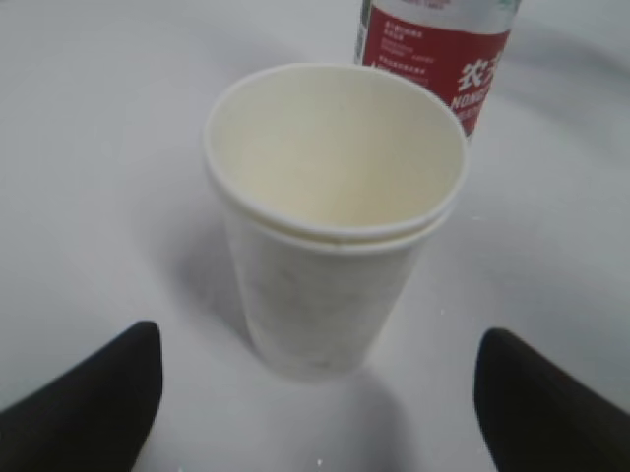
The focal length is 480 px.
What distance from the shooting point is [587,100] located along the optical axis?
306mm

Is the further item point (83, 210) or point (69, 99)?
point (69, 99)

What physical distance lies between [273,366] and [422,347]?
0.05 m

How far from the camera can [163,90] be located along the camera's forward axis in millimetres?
290

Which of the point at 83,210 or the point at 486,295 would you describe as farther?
the point at 83,210

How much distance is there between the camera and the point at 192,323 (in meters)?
0.18

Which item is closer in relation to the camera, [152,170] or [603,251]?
[603,251]

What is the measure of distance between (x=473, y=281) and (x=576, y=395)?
0.361 feet

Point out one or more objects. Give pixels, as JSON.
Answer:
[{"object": "cup", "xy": [335, 217]}]

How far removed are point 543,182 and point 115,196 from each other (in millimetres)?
207

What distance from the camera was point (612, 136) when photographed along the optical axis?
27.8cm

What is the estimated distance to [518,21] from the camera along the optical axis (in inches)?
15.45

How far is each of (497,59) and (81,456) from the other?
184 mm

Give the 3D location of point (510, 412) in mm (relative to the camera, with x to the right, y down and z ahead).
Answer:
(41, 40, 102)

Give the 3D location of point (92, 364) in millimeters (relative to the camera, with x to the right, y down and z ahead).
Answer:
(-43, 28, 95)

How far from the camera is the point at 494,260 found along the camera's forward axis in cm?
20.5

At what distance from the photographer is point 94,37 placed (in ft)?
1.10

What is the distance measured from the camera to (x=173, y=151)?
24.8 centimetres
